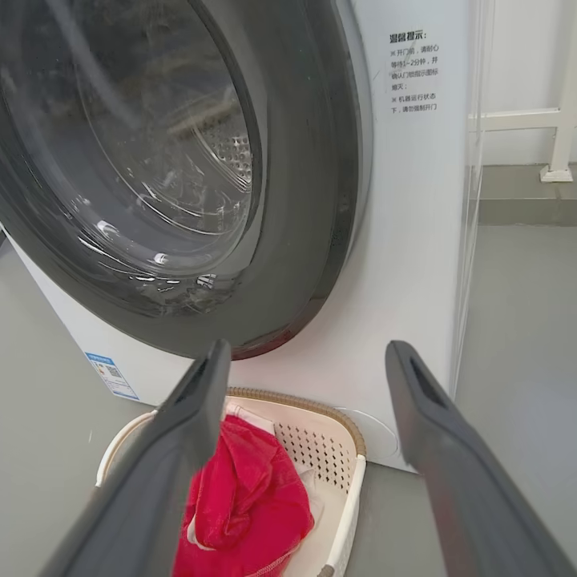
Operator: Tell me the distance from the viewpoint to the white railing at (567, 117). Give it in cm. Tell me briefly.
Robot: The z-distance from the camera to the white railing at (567, 117) is 88.9 cm.
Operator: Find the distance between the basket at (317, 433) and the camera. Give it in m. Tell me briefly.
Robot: In this image, the depth of the basket at (317, 433) is roughly 0.473 m.
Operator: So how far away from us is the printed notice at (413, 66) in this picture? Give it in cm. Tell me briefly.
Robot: The printed notice at (413, 66) lies at roughly 23.8 cm from the camera.
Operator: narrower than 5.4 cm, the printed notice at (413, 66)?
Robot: Yes.
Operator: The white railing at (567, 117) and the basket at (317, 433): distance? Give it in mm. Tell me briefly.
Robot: The distance of the white railing at (567, 117) from the basket at (317, 433) is about 928 mm.
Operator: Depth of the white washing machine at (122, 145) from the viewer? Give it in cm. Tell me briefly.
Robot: The white washing machine at (122, 145) appears at a camera distance of 44.7 cm.
